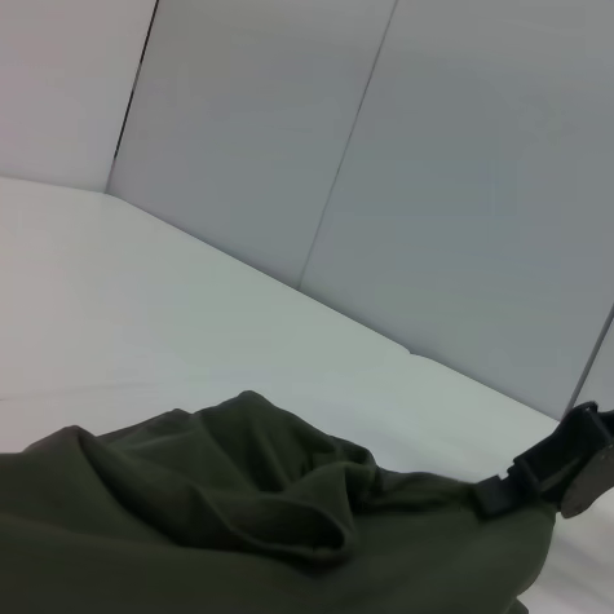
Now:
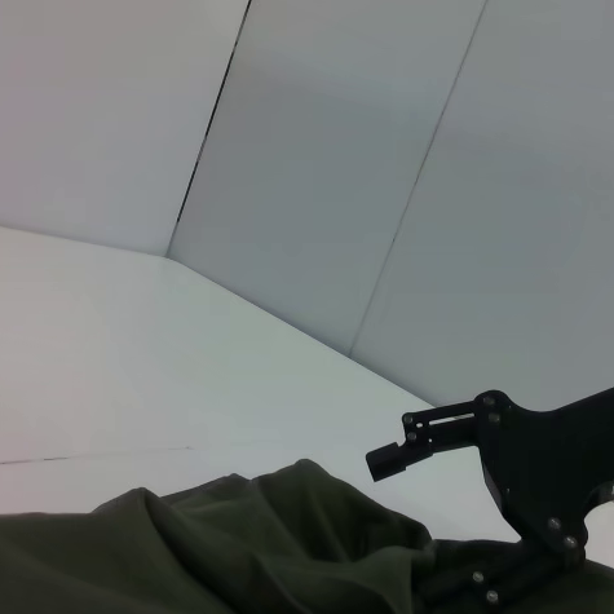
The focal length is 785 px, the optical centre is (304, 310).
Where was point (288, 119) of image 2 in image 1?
[227, 43]
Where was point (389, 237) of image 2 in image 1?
[334, 165]
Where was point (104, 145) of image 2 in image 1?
[32, 74]
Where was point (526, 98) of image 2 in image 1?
[470, 17]
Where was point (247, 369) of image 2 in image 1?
[192, 304]
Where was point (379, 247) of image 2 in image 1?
[324, 176]
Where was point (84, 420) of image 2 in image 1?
[18, 360]
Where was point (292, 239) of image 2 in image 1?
[236, 171]
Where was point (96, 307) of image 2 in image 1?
[30, 244]
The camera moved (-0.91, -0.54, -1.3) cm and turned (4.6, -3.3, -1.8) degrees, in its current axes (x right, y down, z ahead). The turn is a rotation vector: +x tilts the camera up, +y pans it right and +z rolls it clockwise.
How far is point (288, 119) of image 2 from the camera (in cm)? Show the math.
Same point in image 1: (227, 43)
Lens distortion: small
With the camera's turn undone = (227, 43) rotated by (-4.6, 3.3, 1.8) degrees = (281, 111)
Parallax in y = 111 - 119 = -8 px, too small to triangulate
Depth by eye ~ 112.4 cm
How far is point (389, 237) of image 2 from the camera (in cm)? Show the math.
Same point in image 1: (334, 165)
Lens distortion: small
With the camera's turn undone = (334, 165) rotated by (-4.6, 3.3, 1.8) degrees = (382, 231)
Parallax in x = 382 - 389 = -7 px, too small to triangulate
Depth by eye ~ 102.7 cm
